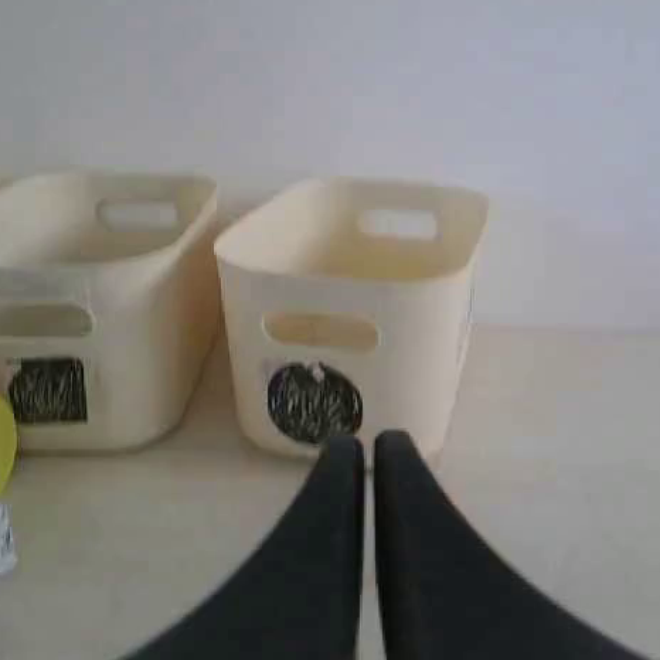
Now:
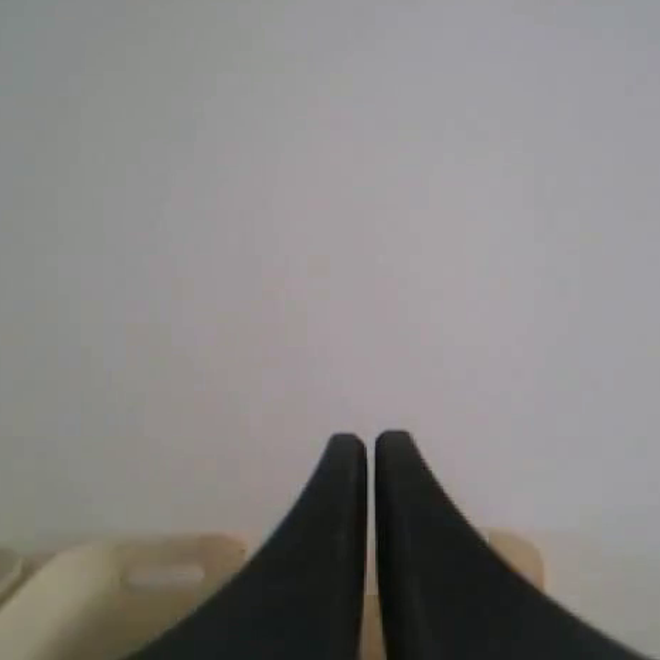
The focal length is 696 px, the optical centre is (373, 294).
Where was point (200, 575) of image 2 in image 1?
[172, 214]
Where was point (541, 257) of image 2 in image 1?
out of view
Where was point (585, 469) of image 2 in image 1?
[544, 134]
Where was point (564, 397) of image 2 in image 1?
[536, 57]
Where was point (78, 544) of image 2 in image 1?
[53, 171]
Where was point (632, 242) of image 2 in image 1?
out of view
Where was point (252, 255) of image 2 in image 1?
out of view
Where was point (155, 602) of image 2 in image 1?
[128, 234]
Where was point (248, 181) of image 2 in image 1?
out of view
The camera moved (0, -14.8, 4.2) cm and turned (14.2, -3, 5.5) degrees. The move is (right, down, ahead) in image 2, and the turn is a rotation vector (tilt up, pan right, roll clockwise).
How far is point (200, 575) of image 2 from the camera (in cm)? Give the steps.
Same point in image 1: (172, 214)
Lens distortion: small
Corrected for the turn = (172, 214) rotated by (-14.2, 3, -5.5) degrees = (212, 405)
Shift in y = 405 − 575 = -170 px
Pixels from centre = 405 − 294 = 111 px
Depth = (focal length × move down − pixels from centre × move ahead) / shift = (696 × (-14.8) − 111 × 4.2) / (-170) = (-10300.8 − 466.2) / (-170) = -10767 / (-170) = 63.3 cm
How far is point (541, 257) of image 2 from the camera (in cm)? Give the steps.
Same point in image 1: out of view, so can't triangulate
Depth ≈ 55.5 cm
